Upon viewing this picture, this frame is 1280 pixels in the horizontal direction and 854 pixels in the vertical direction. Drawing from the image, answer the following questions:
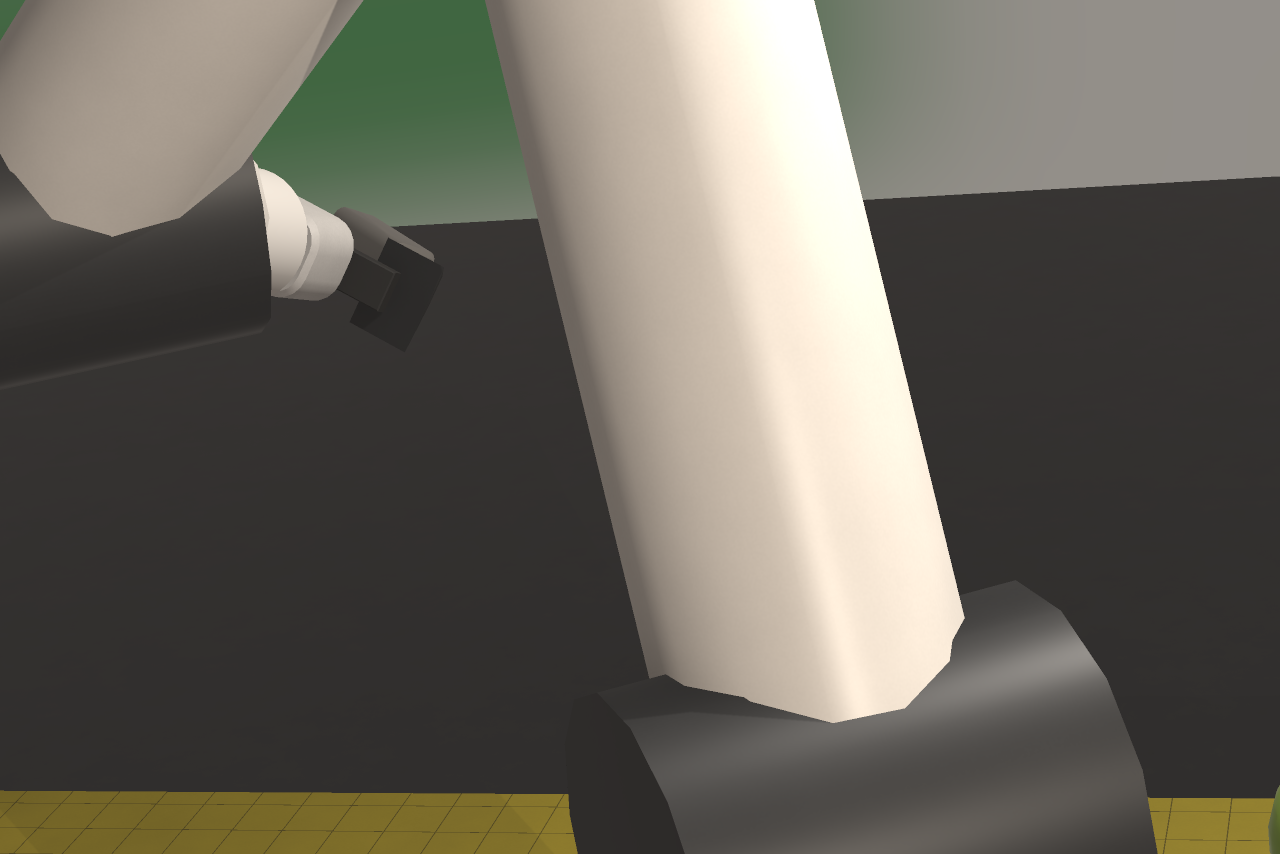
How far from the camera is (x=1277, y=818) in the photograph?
0.95 metres

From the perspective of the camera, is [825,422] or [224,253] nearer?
[825,422]

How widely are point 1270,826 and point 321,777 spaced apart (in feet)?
7.93

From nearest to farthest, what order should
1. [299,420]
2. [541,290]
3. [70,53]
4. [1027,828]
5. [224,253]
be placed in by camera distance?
[1027,828], [70,53], [224,253], [299,420], [541,290]

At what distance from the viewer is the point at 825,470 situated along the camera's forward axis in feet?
2.11

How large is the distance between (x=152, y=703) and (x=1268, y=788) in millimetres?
1459

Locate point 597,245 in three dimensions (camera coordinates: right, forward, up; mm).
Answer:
(-10, 651, 44)

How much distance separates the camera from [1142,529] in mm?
3705

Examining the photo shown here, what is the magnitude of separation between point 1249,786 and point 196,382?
2.51 meters

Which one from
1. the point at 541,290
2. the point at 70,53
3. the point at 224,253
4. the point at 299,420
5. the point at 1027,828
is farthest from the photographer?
the point at 541,290

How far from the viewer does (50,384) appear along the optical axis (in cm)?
505.3

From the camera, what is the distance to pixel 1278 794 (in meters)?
0.96

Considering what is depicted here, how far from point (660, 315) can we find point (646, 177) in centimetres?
3.3

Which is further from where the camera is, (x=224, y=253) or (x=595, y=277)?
(x=224, y=253)

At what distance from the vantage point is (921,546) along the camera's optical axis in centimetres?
65.5

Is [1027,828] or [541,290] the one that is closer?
[1027,828]

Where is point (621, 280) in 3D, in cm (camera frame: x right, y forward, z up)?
(-0.4, 64.9, 3.5)

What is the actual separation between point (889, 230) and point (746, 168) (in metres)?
4.73

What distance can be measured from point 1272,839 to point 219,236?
42.7 centimetres

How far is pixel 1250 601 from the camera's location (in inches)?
135.14

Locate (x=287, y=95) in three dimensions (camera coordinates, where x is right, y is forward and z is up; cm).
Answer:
(-10.4, 79.7, 9.7)

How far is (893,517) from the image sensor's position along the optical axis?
2.135 feet

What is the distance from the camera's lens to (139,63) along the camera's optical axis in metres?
0.77
